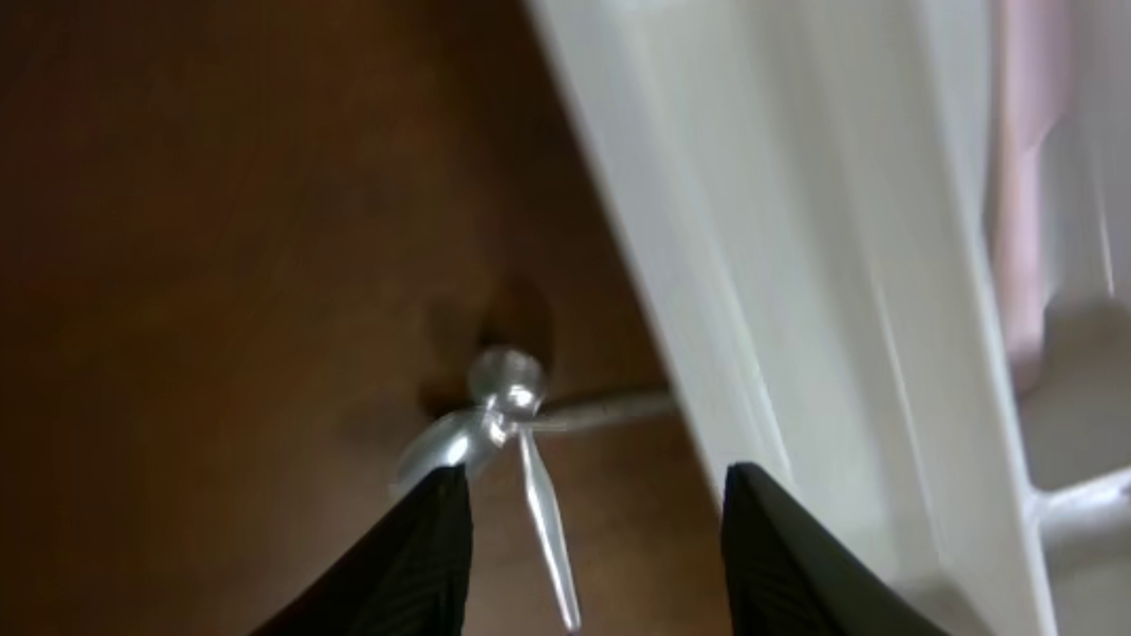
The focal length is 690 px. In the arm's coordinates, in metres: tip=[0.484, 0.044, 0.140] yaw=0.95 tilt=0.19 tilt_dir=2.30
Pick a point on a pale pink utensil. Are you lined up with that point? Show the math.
Pale pink utensil: at (1034, 11)
Going straight down, the gripper lands at: (583, 238)
Gap right in the image ~ 0.145 m
Gap up in the image ~ 0.076 m
Image right, in the arm's axes = (cos(yaw), sin(yaw)) = (cos(0.95), sin(0.95)) = (0.582, 0.813)
Image up, in the arm's axes = (-sin(yaw), cos(yaw)) = (-0.813, 0.582)
Move = gap right * image right + gap up * image up = 0.145 * (0.582, 0.813) + 0.076 * (-0.813, 0.582) = (0.023, 0.162) m
Target = tip + move = (0.484, 0.044) + (0.023, 0.162) = (0.507, 0.206) m
Distance to move = sqrt(0.023**2 + 0.162**2) = 0.164 m
Lined up (within 0.02 m)? 0.164 >= 0.02, so no
